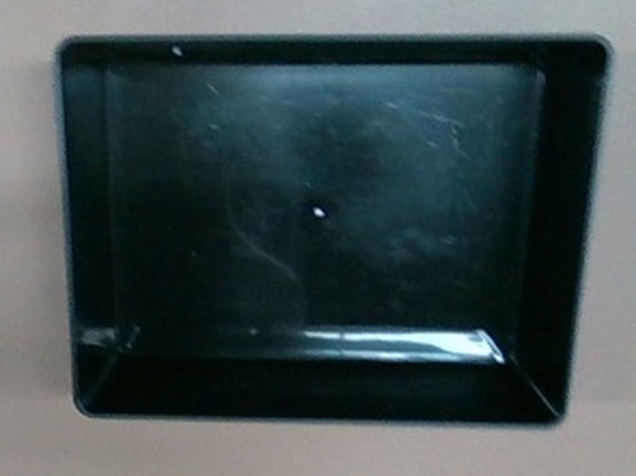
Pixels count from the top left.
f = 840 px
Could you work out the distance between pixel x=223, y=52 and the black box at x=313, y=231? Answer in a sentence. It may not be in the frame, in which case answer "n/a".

Measured point to point, pixel x=223, y=52 and the black box at x=313, y=231 are 14.3 cm apart.

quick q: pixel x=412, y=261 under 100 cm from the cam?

yes

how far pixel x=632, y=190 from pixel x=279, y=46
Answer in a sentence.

Pixel x=632, y=190 and pixel x=279, y=46 are 27.1 cm apart.

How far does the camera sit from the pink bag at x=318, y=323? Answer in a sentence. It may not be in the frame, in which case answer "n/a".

n/a

